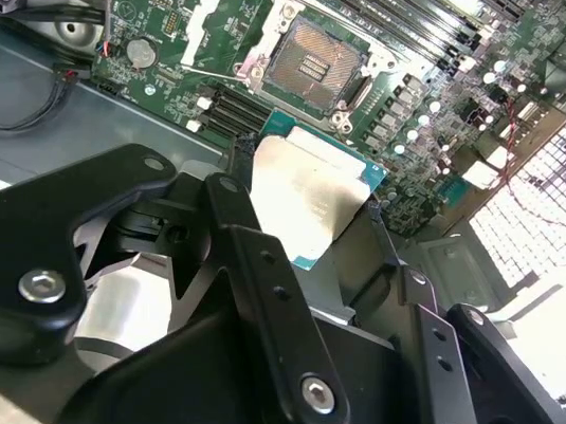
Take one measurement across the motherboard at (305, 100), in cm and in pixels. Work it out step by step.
Physical span ~ 30.8 cm
Edges: (130, 100), (544, 100)
Span in the image = 544 - 130 = 414 px
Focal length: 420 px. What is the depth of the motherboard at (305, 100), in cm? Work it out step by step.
Depth = focal length * physical span / span in the image = 420 * 30.8 / 414 = 31.2 cm
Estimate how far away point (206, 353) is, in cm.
6.8
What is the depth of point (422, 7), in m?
0.275
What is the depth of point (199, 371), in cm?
6.5
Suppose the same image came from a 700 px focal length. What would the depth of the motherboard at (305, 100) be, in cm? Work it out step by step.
Depth = focal length * physical span / span in the image = 700 * 30.8 / 414 = 52.1 cm
